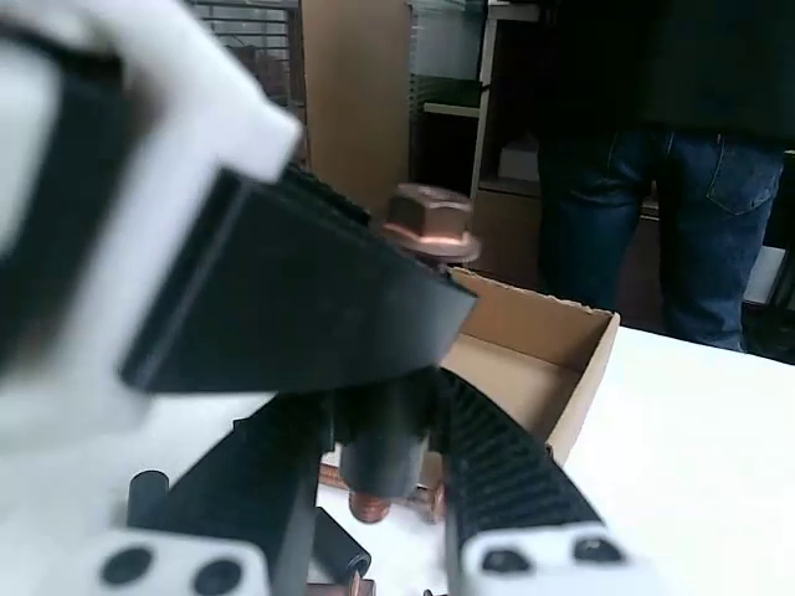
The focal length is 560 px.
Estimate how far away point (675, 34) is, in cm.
66.9
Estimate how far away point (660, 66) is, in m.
0.691
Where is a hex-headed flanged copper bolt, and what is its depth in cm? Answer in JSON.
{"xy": [426, 222], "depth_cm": 10.8}
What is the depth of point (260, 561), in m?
0.073
